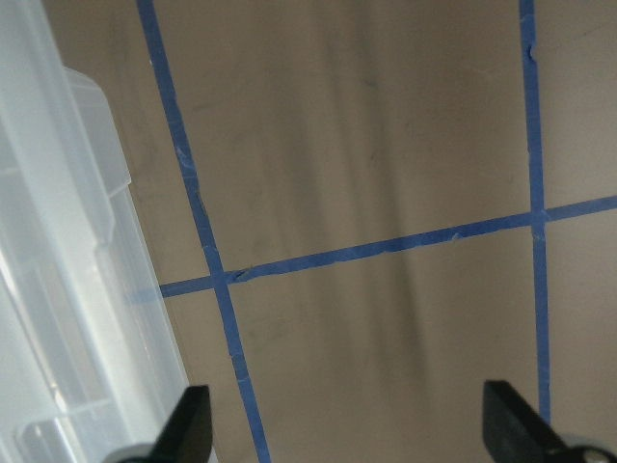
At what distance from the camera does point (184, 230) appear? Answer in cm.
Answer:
31.3 centimetres
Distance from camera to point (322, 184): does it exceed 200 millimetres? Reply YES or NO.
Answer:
YES
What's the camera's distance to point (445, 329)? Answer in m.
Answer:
0.348 metres
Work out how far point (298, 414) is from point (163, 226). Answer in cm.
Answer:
18.4 centimetres
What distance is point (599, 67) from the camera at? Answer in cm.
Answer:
30.1 centimetres
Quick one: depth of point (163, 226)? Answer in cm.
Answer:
31.1 centimetres
